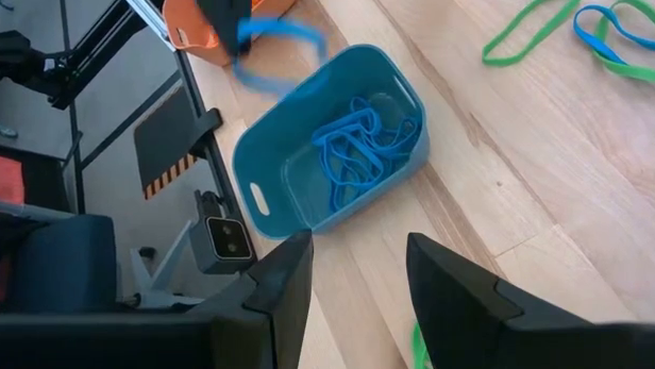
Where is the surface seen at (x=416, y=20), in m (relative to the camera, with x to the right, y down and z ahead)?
(0.080, -0.148, 0.310)

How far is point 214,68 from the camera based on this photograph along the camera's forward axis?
0.433 m

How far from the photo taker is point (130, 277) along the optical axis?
157.1 centimetres

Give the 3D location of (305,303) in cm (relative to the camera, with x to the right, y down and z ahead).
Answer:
(-0.6, 3.1, 8.9)

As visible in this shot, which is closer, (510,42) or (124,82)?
(510,42)

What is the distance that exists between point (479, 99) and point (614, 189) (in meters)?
0.108

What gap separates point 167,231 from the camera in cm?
165.4

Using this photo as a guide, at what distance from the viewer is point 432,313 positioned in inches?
3.34

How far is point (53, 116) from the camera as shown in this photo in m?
2.569

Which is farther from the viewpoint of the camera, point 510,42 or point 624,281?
point 510,42

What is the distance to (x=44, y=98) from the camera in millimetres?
2728

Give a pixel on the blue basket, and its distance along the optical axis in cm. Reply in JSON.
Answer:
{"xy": [329, 140], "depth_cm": 30.1}

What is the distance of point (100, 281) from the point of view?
0.961 metres

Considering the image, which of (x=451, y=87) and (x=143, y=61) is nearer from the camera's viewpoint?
(x=451, y=87)

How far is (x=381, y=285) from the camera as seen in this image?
0.894 feet

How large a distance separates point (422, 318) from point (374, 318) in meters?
0.191

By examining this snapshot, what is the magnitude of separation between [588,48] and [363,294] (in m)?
0.244

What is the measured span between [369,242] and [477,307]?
0.729ft

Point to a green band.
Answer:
(420,352)
